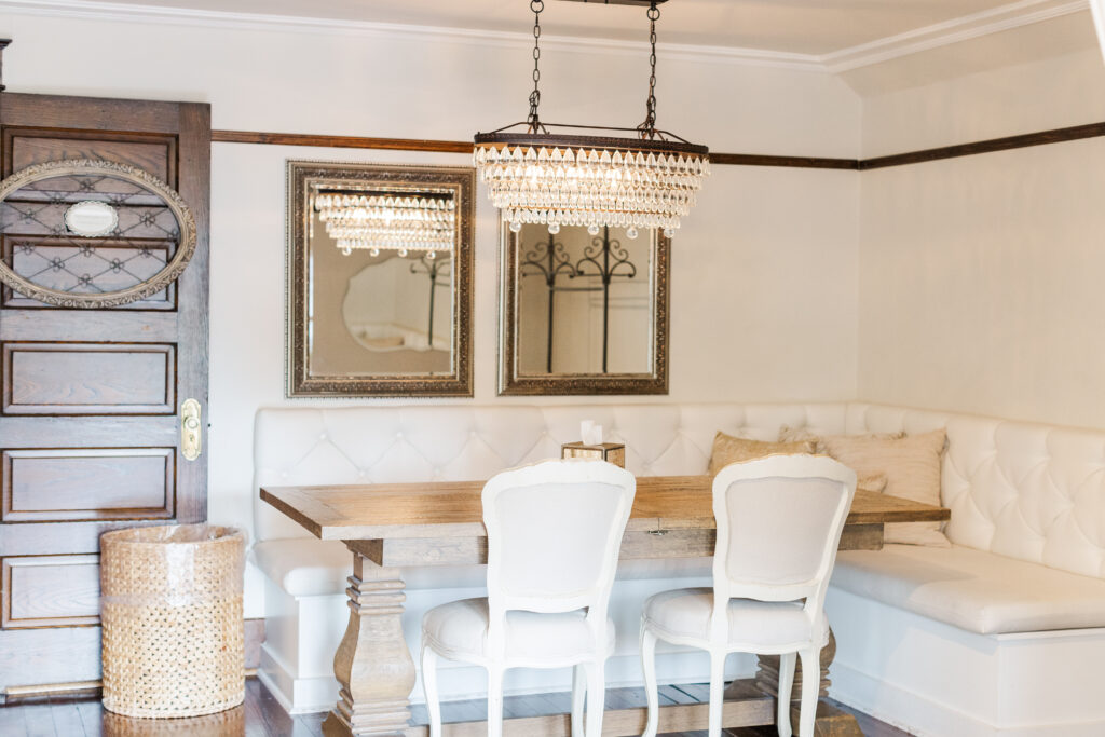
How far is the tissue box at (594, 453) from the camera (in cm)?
401.6
